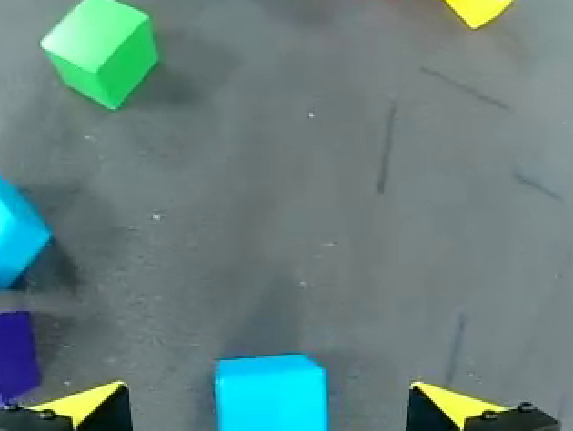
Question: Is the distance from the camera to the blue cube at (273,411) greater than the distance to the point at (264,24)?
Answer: No.

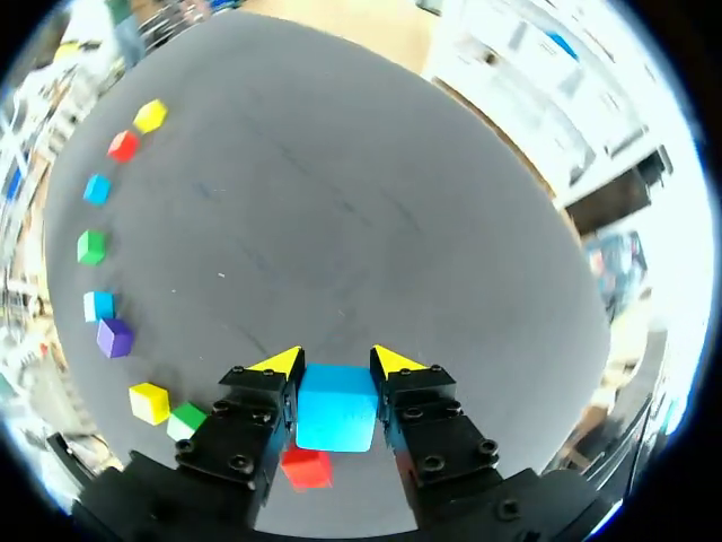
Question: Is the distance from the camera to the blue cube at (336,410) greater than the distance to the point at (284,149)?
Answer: No.

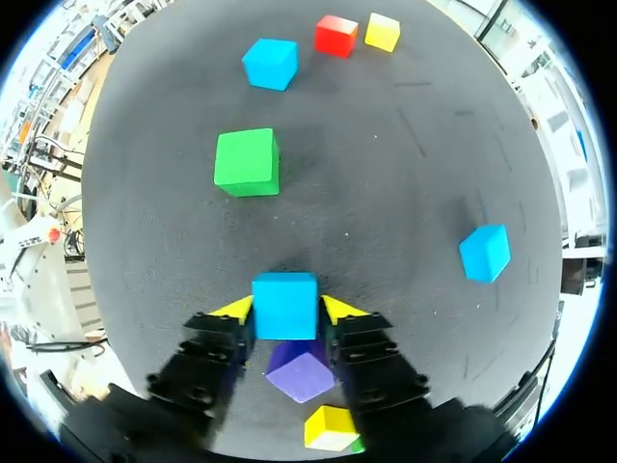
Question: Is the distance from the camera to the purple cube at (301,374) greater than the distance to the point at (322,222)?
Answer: No.

